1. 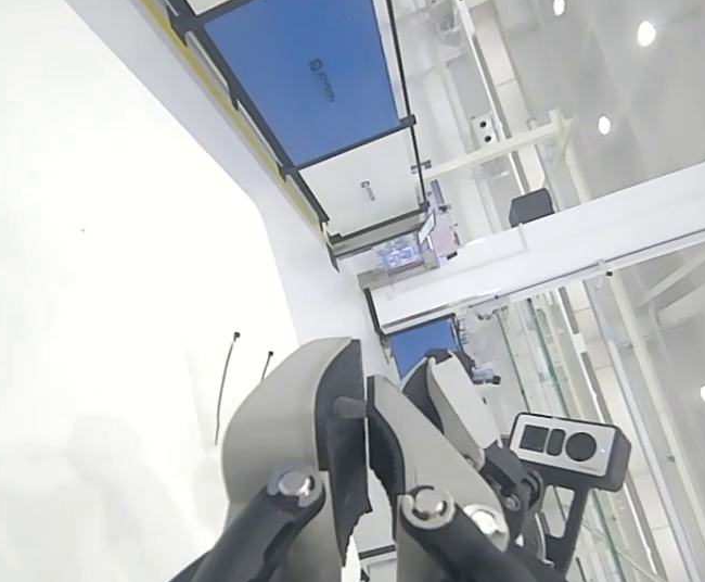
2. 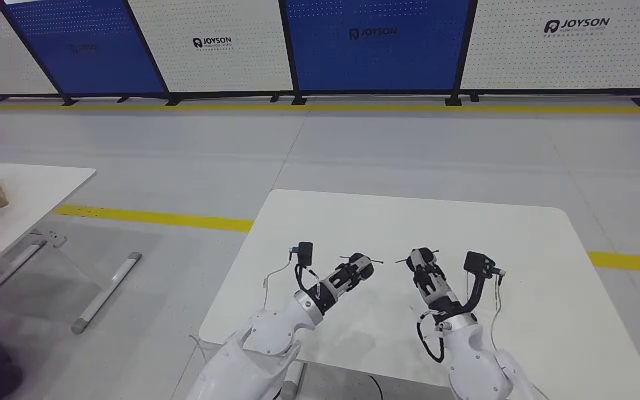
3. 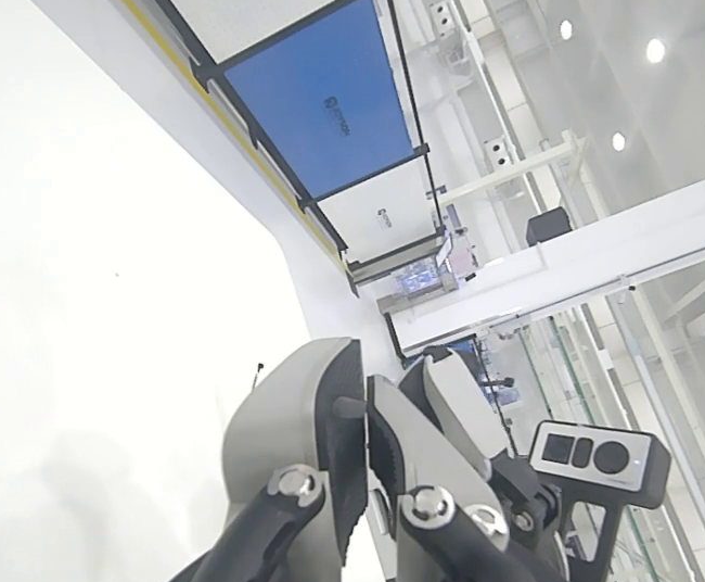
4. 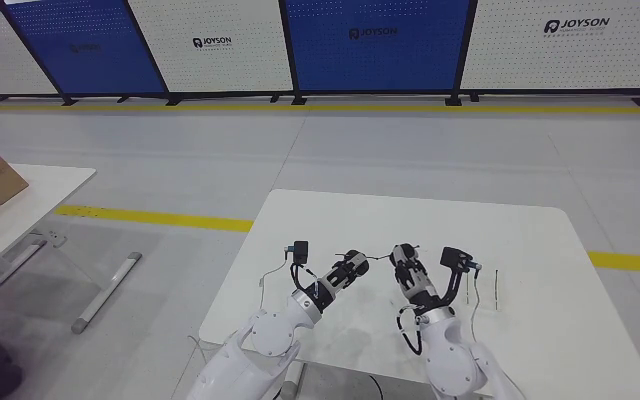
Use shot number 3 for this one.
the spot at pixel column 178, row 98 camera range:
5.7 feet.
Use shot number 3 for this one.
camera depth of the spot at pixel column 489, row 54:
15.3 feet.
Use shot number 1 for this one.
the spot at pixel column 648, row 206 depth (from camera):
10.2 feet.
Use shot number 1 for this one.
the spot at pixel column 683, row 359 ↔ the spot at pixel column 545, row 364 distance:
3.5 feet.
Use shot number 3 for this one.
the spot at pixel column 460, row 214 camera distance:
13.8 feet.
